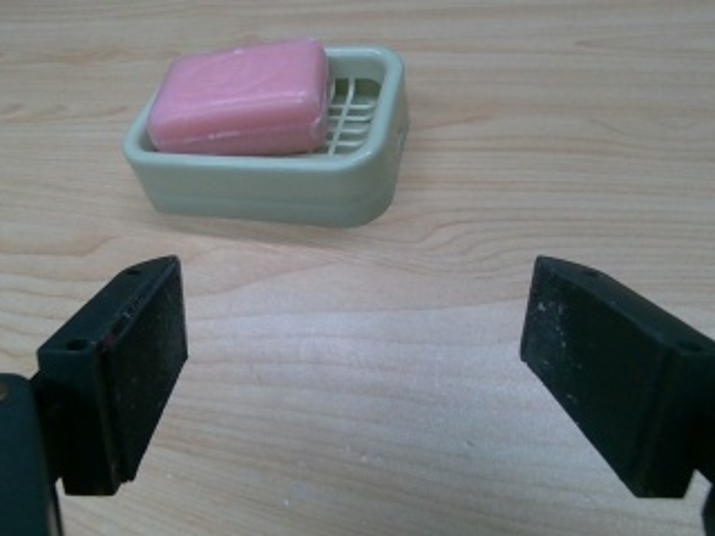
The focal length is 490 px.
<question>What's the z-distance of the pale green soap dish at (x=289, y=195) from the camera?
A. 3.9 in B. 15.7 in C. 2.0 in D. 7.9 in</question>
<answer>D</answer>
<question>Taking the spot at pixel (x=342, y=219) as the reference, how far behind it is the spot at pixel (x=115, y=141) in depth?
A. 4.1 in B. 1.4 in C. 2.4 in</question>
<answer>C</answer>
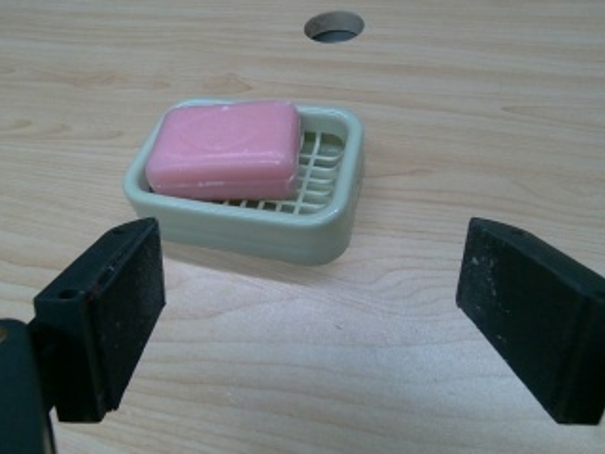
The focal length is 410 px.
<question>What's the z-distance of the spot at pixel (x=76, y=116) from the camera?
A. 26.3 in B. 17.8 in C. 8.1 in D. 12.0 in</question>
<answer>D</answer>
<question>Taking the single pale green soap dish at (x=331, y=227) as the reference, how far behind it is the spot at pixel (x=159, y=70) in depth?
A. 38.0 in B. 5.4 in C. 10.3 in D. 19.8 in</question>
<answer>B</answer>
